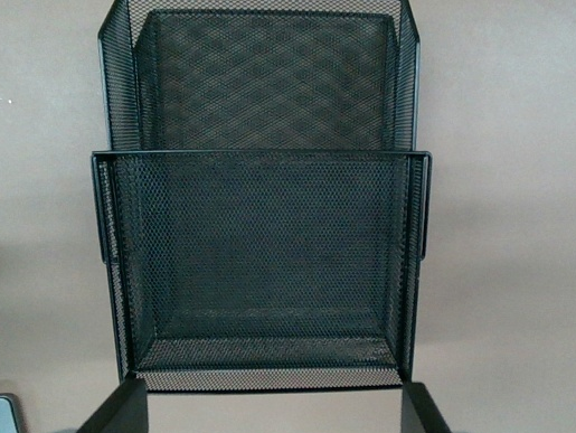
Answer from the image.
Estimate depth: the surface at x=159, y=263. Use a full sentence. Measured from the camera, the surface at x=159, y=263 is 0.467 meters away.
Is the separation between the surface at x=321, y=271 and the camera under 0.83 meters? yes
Estimate how far from the lens the surface at x=327, y=273 is. Use a full sentence. Relative to the camera, the surface at x=327, y=273 sits at a depth of 0.497 meters.
